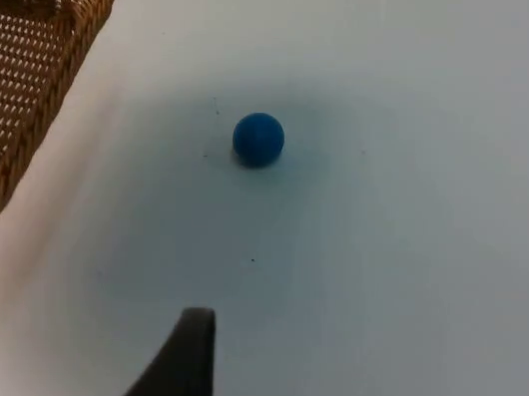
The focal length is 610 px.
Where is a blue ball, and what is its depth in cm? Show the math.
Location: (258, 136)
Edges: (258, 113), (258, 167)
Apparent size = 167 - 113 = 54 px
Actual size ≈ 4.6 cm
Depth = focal length · actual size / apparent size = 610 · 4.6 / 54 = 52.0 cm
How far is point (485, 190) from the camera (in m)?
0.49
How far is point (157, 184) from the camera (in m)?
0.53
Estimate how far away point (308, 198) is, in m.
0.51
